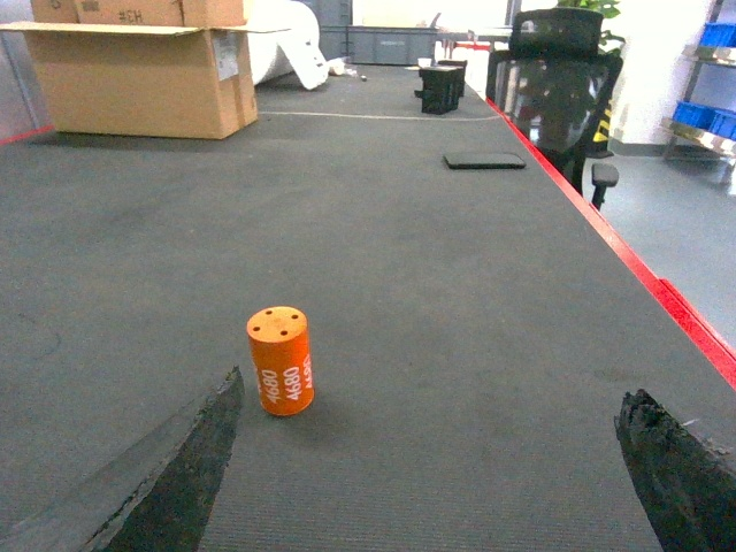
Operator: Next: the surface at 589,301 or the surface at 347,420, which is closer to the camera?
Robot: the surface at 347,420
Operator: Who's closer to the camera, the surface at 74,447 or the surface at 685,384?
Robot: the surface at 74,447
Operator: Do you think the surface at 705,462 or the surface at 217,62 is closer to the camera?
Robot: the surface at 705,462
Operator: Looking at this photo, what's the depth of the surface at 298,151 in meters? Roughly is fine.
Robot: approx. 1.07 m
Operator: Determine the distance from the surface at 298,151 to the surface at 705,462. I need it in meters. Roughly is fine.
Robot: approx. 1.08 m
Operator: how far is the surface at 347,420 from the surface at 589,301 in real life
I need it in meters. Roughly is fine.
Robot: approx. 0.33 m
